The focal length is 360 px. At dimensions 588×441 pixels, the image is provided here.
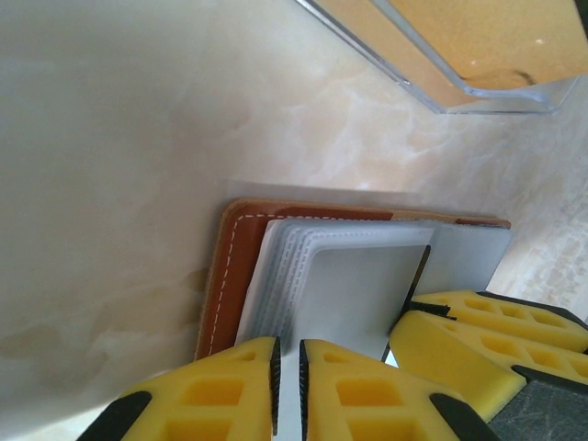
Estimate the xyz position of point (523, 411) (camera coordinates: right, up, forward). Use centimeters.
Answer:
(6.1, -4.9, 9.3)

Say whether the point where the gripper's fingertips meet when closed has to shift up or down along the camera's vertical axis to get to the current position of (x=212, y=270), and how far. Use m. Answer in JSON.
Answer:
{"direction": "up", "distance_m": 0.024}

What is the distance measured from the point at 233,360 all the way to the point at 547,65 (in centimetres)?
9.7

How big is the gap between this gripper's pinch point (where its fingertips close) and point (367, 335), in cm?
4.1

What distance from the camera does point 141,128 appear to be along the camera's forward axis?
0.064 meters

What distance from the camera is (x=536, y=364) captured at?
0.101 meters

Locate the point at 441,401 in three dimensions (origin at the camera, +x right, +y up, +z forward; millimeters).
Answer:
(26, -30, 61)

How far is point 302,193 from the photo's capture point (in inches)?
3.67

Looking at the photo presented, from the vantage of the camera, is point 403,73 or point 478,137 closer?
point 403,73

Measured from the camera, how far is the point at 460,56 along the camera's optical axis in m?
0.083

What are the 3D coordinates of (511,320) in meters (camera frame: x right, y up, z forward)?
(0.078, -0.034, 0.125)

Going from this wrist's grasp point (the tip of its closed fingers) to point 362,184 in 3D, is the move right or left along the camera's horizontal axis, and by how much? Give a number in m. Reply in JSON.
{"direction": "right", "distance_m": 0.021}

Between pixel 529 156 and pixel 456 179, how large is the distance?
61mm

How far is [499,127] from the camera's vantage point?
0.140 metres

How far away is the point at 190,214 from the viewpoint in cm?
7.7

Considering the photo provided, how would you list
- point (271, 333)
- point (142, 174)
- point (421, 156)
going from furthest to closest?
point (421, 156) > point (271, 333) > point (142, 174)

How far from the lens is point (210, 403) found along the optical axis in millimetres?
71

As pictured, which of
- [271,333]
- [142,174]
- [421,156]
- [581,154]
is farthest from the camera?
[581,154]

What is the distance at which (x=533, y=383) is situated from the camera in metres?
0.091

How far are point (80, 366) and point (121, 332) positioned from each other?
0.010 metres

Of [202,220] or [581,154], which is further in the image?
[581,154]

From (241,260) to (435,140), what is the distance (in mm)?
78

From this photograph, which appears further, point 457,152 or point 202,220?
point 457,152

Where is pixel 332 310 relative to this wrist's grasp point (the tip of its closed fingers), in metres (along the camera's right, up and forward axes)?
(0.012, 0.010, 0.010)

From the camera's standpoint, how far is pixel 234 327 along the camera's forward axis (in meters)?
0.089
